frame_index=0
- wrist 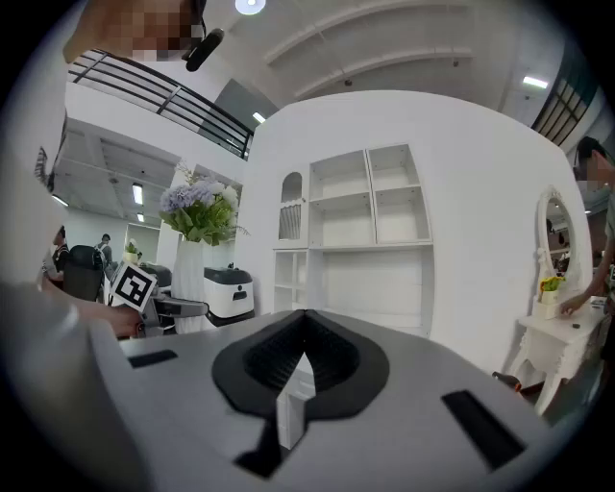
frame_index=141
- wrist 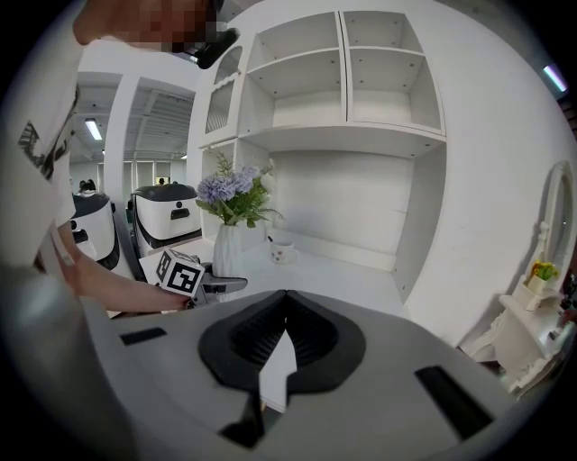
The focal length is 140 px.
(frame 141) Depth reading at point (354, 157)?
526 millimeters.
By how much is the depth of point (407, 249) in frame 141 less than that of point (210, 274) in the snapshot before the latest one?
694 millimeters.
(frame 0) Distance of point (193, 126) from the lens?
1489 millimeters.
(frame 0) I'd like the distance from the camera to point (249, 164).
2014 millimeters.
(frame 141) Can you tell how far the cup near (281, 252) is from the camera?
531 millimeters.
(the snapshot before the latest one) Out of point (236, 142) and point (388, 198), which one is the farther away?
Point (236, 142).
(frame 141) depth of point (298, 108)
546 millimeters.
